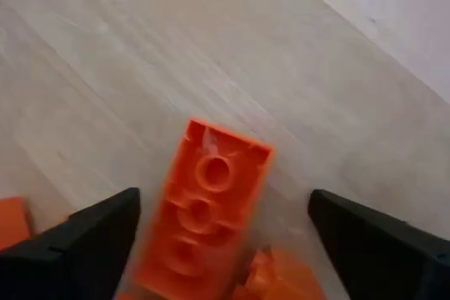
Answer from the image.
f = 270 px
(1) Estimate the vertical offset, in the tool frame, from the end-effector axis to the four-stud orange-red block @ (x=215, y=180). Tell me briefly.
Solution: Target offset 0.011 m up.
(2) how much left or right till im lined up with the four-stud orange-red block @ (x=215, y=180)
Tell me briefly.
Solution: 0.007 m to the left, approximately.
